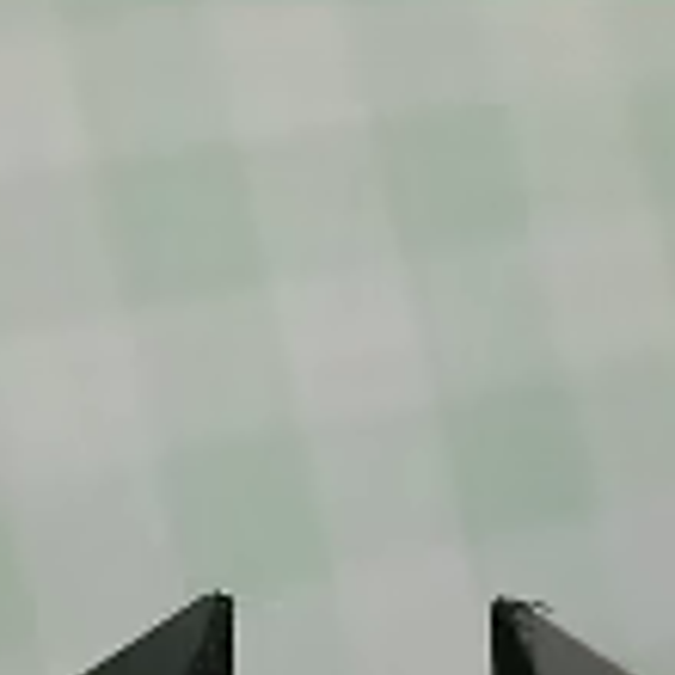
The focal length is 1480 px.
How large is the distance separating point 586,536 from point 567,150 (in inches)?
4.25

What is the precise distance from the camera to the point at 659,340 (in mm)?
411

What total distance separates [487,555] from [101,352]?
0.376 ft

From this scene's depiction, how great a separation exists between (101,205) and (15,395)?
0.054m

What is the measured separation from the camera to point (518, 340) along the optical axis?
402 mm

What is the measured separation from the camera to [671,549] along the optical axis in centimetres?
40.3

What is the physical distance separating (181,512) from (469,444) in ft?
0.260

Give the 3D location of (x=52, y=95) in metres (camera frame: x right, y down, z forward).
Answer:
(-0.073, -0.062, 0.384)

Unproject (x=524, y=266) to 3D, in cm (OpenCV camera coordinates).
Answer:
(5.1, -1.9, 40.6)

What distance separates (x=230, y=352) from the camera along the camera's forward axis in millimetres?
383

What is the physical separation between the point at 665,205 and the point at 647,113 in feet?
0.089

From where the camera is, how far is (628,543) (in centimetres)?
40.0

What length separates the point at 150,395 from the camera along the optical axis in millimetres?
377

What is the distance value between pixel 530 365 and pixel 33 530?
0.139 meters

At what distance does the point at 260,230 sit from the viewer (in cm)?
39.0

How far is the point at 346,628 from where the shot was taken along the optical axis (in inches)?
14.91

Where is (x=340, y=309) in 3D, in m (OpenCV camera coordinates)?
(0.001, -0.007, 0.392)

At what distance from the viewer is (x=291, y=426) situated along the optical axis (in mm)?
384
